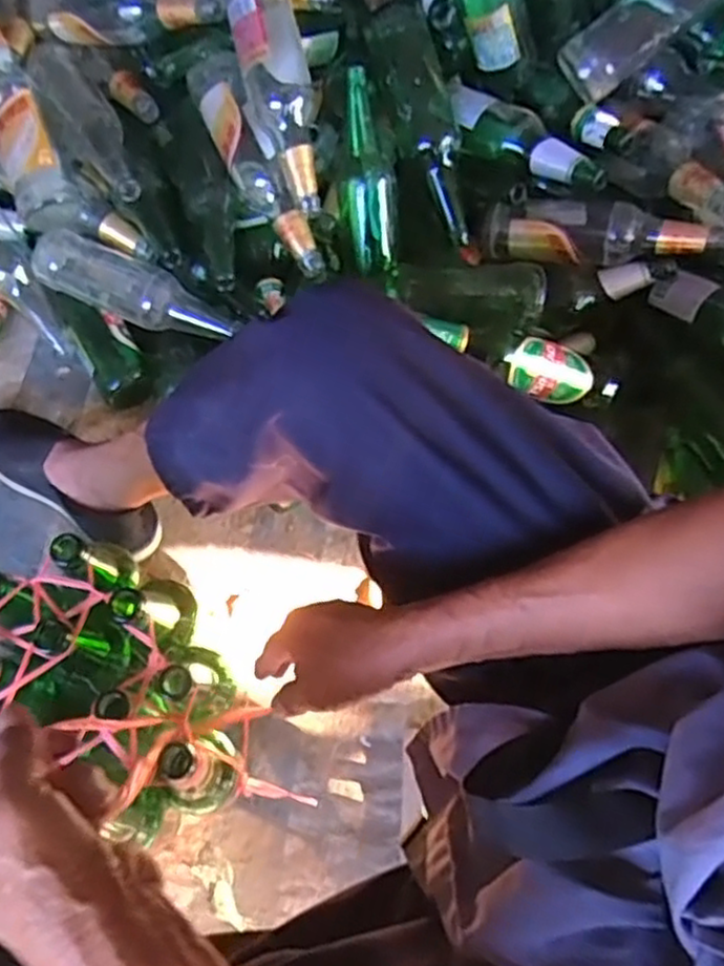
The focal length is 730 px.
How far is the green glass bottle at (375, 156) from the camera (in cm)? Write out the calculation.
Edge pixels: (361, 65), (373, 271)
Physical span ≈ 23.0 cm
Apparent span = √((373 - 361)² + (271 - 65)²) = 206 px
Distance from the camera = focal length × physical span / apparent span = 730 × 23.0 / 206 = 81.5 cm
